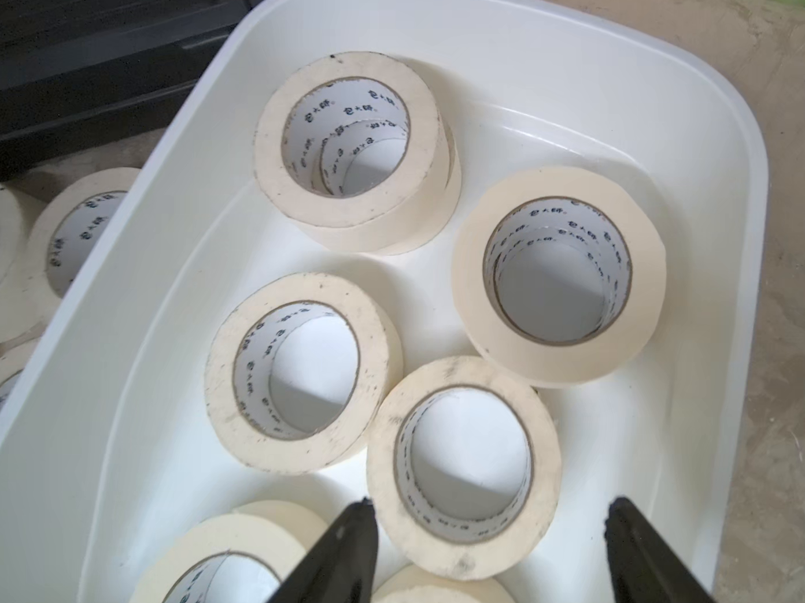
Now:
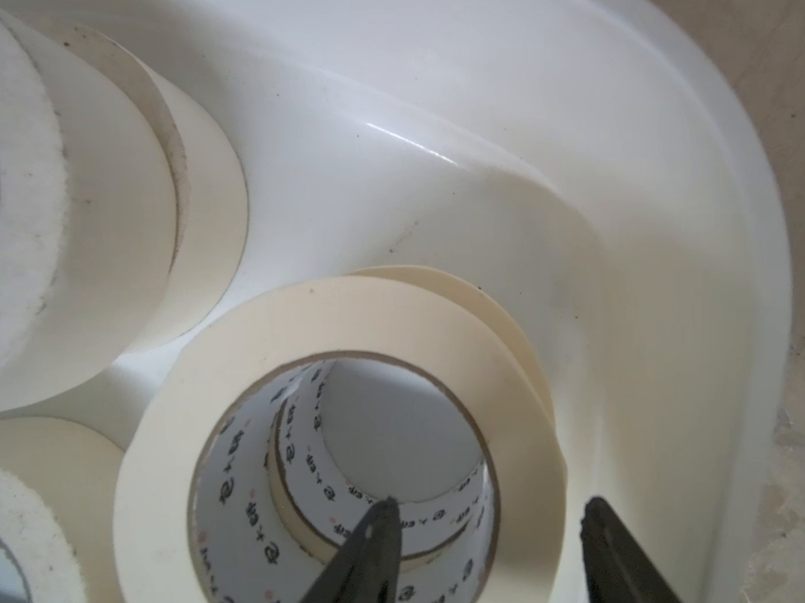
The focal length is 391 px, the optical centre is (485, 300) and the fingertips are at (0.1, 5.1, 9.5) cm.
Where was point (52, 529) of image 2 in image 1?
[374, 316]
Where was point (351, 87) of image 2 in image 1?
[520, 116]
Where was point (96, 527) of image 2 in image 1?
[392, 322]
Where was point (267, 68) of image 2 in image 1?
[477, 110]
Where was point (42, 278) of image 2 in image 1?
[426, 165]
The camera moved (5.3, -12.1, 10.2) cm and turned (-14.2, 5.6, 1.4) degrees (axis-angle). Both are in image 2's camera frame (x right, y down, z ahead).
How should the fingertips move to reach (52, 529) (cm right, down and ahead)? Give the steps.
Match in image 1: (374, 316)
Lens distortion: small
Without the rotation = (374, 316) rotated by (14.2, -5.6, -1.4) degrees = (328, 220)
Disparity in y = 220 - 529 = -309 px
Pixels from centre = 220 - 300 = -80 px
Depth = (focal length × move down - pixels from centre × move ahead) / disparity = (391 × (-12.1) - (-80) × 10.2) / (-309) = (-4731.1 - (-816)) / (-309) = -3915.1 / (-309) = 12.7 cm
Right of the camera ≈ -14.2 cm
Down from the camera ≈ 7.0 cm
From the fingertips = (right, down, depth) - fingertips = (-14.2, 7.0, 12.7) - (0.1, 5.1, 9.5) = (-14.3, 1.9, 3.2) cm
Between the fingers? no
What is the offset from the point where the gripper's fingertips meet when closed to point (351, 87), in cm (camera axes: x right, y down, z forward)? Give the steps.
Match in image 1: (520, 116)
Lens distortion: small
Without the rotation = (520, 116) rotated by (14.2, -5.6, -1.4) degrees = (478, -21)
Disparity in x = 478 - 351 = 127 px
Pixels from centre = 478 - 485 = -7 px
Depth = (focal length × move right - pixels from centre × move ahead) / disparity = (391 × 5.3 - (-7) × 10.2) / 127 = (2072.3 - (-71.4)) / 127 = 2143.7 / 127 = 16.9 cm
Right of the camera ≈ -5.8 cm
Down from the camera ≈ -8.6 cm
From the fingertips = (right, down, depth) - fingertips = (-5.8, -8.6, 16.9) - (0.1, 5.1, 9.5) = (-5.9, -13.7, 7.4) cm
Between the fingers? no
